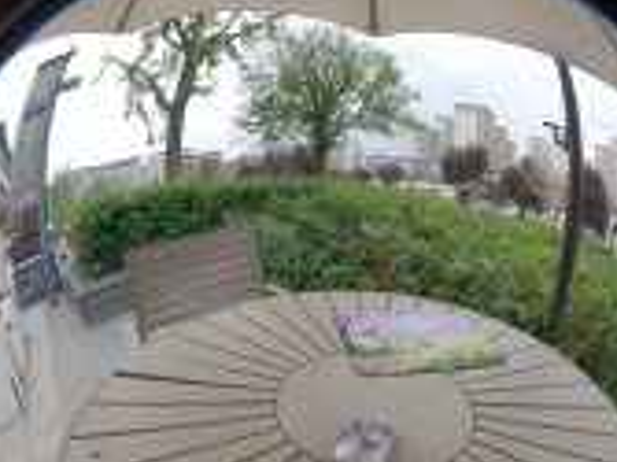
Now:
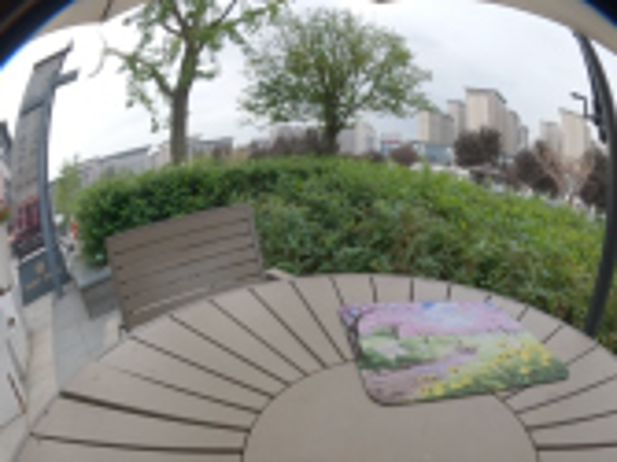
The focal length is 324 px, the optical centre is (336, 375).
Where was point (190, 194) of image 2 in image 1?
[185, 209]
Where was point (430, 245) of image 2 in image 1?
[411, 264]
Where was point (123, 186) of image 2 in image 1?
[121, 200]
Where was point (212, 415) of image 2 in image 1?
[247, 383]
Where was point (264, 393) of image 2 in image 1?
[283, 370]
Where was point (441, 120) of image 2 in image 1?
[429, 136]
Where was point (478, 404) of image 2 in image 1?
[432, 378]
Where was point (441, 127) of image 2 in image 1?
[429, 144]
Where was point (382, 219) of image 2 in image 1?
[367, 240]
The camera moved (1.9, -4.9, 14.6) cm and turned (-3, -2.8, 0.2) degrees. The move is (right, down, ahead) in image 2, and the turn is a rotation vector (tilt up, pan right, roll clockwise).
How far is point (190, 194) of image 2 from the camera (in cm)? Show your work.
In image 1: (185, 209)
Lens distortion: too large to triangulate
Estimated depth ≈ 280.3 cm
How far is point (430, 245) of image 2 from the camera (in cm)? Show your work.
In image 1: (411, 264)
Lens distortion: too large to triangulate
Estimated depth ≈ 178.8 cm
